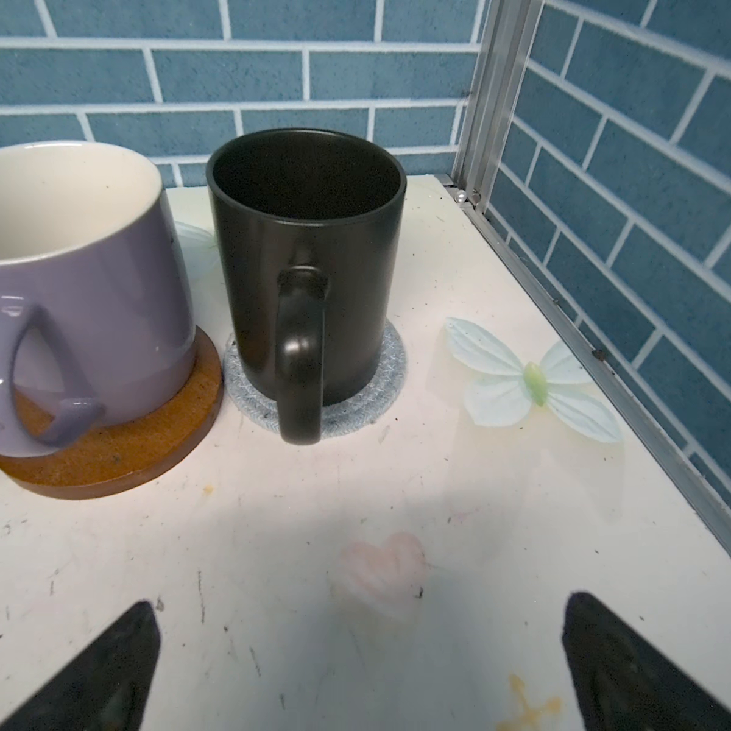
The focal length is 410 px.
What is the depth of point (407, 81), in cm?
39.0
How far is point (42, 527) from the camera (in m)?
0.17
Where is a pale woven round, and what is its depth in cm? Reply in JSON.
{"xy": [343, 417], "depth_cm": 21.5}
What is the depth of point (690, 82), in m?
0.24
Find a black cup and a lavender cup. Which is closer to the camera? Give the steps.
Black cup: pixel (307, 191), depth ≈ 21.0 cm
Lavender cup: pixel (35, 232), depth ≈ 18.5 cm
Depths: 18.5 < 21.0
Closer: lavender cup
